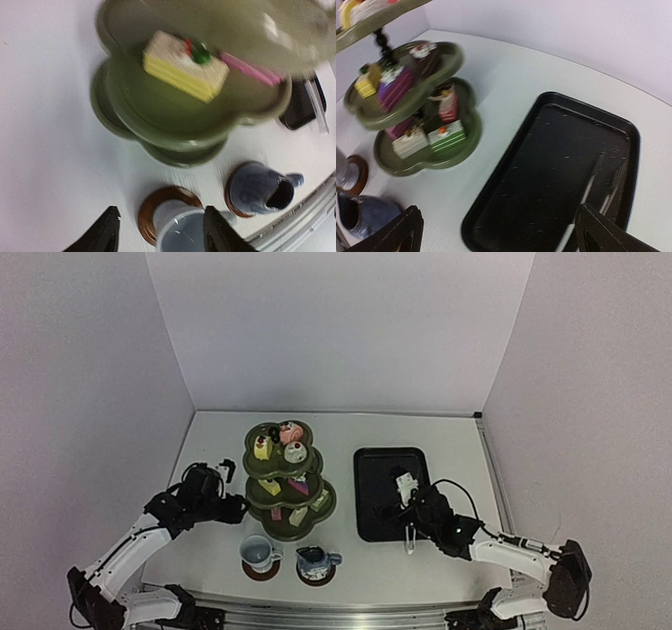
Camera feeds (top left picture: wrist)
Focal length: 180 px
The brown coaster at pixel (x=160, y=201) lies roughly 18.2 centimetres from the fingertips.
